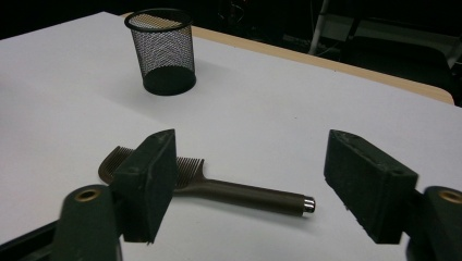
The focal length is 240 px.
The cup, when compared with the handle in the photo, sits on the left.
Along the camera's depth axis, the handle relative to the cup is closer.
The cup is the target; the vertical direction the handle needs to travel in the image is up.
